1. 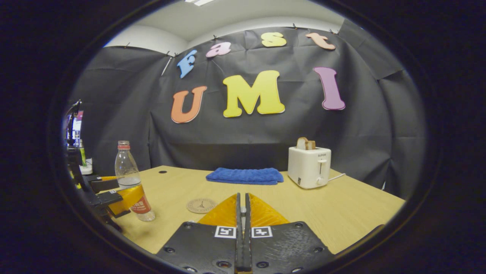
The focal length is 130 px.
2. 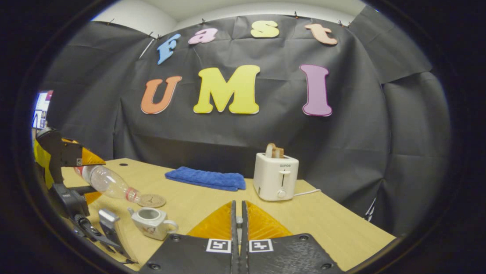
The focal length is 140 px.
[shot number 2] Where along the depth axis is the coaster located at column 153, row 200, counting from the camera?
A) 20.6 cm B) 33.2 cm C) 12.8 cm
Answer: B
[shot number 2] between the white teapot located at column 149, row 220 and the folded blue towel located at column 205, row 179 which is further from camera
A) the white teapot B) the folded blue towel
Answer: B
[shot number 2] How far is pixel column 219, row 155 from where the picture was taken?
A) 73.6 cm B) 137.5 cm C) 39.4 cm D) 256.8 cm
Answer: A
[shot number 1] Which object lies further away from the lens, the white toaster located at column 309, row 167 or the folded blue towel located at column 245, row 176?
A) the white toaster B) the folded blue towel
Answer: B
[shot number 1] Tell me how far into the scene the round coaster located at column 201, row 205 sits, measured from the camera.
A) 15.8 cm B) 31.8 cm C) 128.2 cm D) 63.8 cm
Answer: B
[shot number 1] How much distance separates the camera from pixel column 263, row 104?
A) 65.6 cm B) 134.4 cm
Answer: A
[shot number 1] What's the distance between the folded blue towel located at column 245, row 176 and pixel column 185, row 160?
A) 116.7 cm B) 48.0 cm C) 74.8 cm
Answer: B
